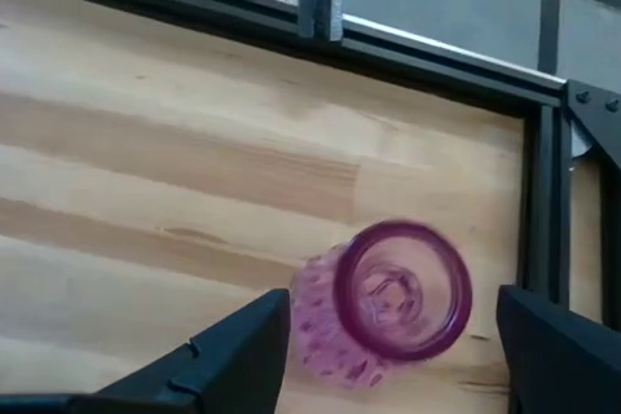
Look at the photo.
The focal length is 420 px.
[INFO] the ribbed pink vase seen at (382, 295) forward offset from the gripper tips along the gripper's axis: 0.5 centimeters
